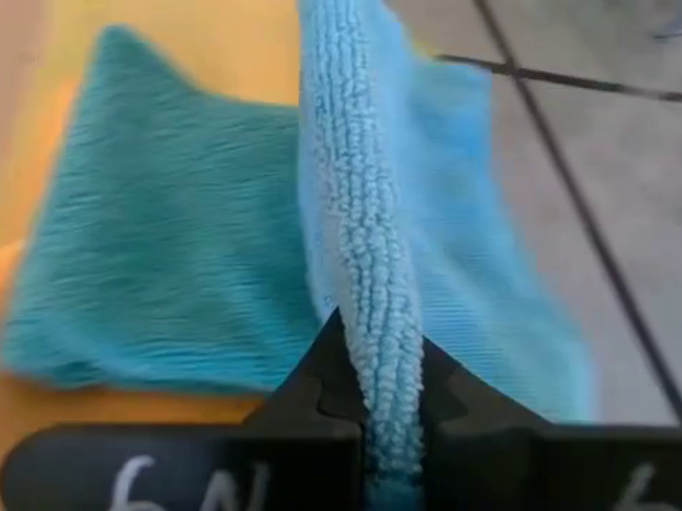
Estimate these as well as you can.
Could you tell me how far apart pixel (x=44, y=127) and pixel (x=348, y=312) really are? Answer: 0.22 m.
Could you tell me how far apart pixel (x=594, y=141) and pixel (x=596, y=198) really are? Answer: 0.32 m.
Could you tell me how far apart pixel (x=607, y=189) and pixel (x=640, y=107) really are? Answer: 0.67 m.
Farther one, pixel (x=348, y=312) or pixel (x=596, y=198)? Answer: Pixel (x=596, y=198).
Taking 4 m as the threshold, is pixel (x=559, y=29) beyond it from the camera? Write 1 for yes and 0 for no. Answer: 0
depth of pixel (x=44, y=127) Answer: 0.22 m.
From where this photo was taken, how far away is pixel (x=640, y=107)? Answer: 2.21 m.
